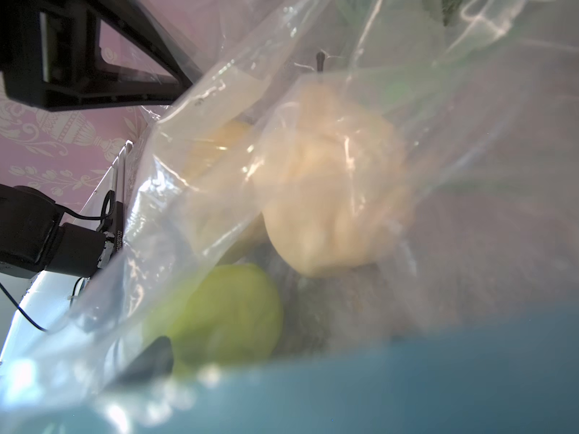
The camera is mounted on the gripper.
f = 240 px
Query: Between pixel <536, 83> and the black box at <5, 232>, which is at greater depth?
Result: the black box at <5, 232>
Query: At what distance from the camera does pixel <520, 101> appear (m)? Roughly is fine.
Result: 0.11 m
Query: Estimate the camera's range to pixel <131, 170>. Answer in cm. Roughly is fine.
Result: 46 cm
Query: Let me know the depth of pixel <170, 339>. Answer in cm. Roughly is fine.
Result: 14 cm
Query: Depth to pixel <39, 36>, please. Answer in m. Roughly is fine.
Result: 0.10 m
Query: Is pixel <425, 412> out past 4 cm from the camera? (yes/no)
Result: yes
